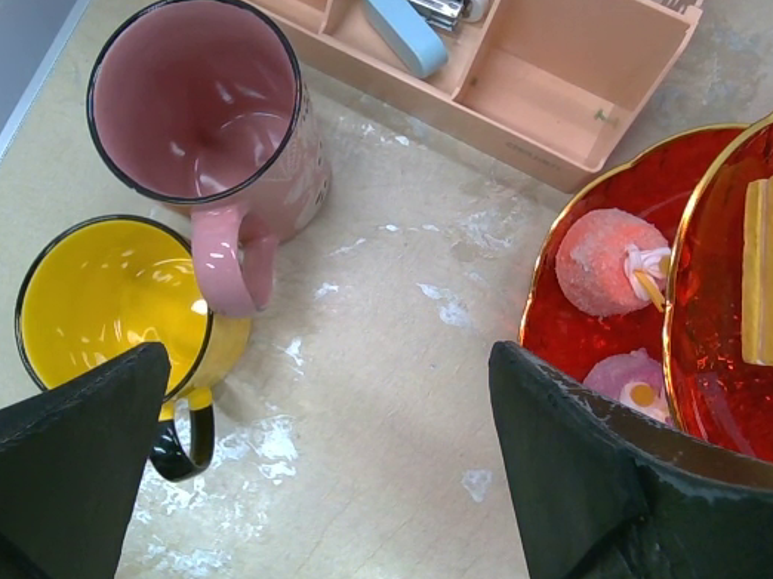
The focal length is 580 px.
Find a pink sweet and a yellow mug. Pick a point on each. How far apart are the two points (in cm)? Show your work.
Pink sweet: pixel (593, 252), depth ~ 28.4 cm
Yellow mug: pixel (111, 286), depth ~ 30.7 cm
Offset in the image plane ~ 24.9 cm
Depth offset = 30.7 - 28.4 = 2.3 cm
Distance = sqrt(offset in the image plane**2 + depth offset**2) = sqrt(24.9**2 + 2.3**2) = 25.0 cm
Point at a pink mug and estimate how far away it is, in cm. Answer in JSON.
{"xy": [200, 120], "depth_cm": 30.9}
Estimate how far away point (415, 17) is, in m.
0.295
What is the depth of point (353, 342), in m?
0.326
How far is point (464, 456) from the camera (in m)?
0.314
